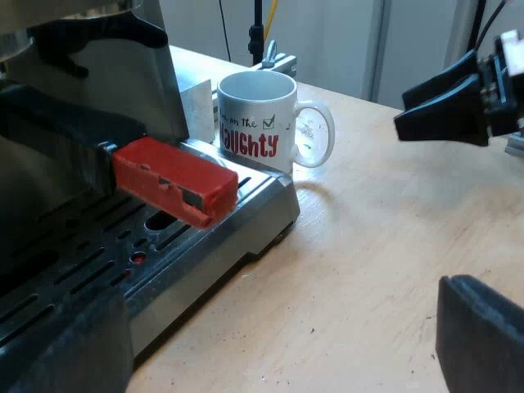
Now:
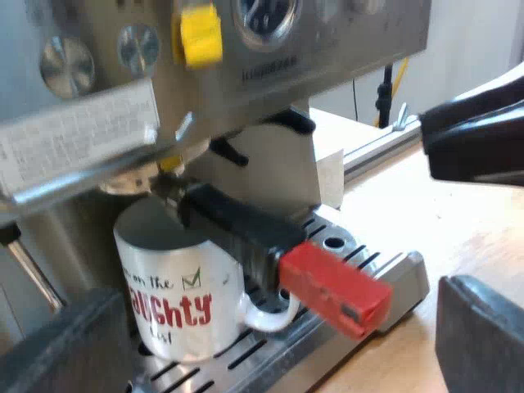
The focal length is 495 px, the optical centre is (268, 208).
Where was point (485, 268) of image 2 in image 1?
[351, 189]
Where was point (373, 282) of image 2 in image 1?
[217, 168]
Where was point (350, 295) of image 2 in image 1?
[190, 183]
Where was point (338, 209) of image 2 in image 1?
[210, 143]
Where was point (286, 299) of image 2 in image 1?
[151, 229]
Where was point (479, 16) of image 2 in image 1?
out of view
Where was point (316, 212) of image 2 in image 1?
[183, 143]
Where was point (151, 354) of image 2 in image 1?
out of view
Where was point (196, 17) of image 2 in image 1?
out of view
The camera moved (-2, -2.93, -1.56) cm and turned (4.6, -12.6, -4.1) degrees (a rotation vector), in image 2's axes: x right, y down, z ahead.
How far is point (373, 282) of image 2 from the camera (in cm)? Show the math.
Same point in image 1: (217, 168)
Lens distortion: small
Without the rotation = (217, 168) rotated by (-4.6, 12.6, 4.1) degrees = (328, 208)
Disparity in y = 208 - 282 = -74 px
Pixels from centre = 208 - 208 = 0 px
Depth = (focal length · move down - pixels from centre · move ahead) / disparity = (495 · (-2.93) - 0 · (-1.56)) / (-74) = (-1450.35 - 0) / (-74) = -1450.35 / (-74) = 19.6 cm
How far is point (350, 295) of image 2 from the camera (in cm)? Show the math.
Same point in image 1: (190, 183)
Lens distortion: small
Without the rotation = (190, 183) rotated by (-4.6, 12.6, 4.1) degrees = (300, 221)
Disparity in y = 221 - 295 = -74 px
Pixels from centre = 221 - 208 = 13 px
Depth = (focal length · move down - pixels from centre · move ahead) / disparity = (495 · (-2.93) - 13 · (-1.56)) / (-74) = (-1450.35 - (-20.28)) / (-74) = -1430.07 / (-74) = 19.3 cm
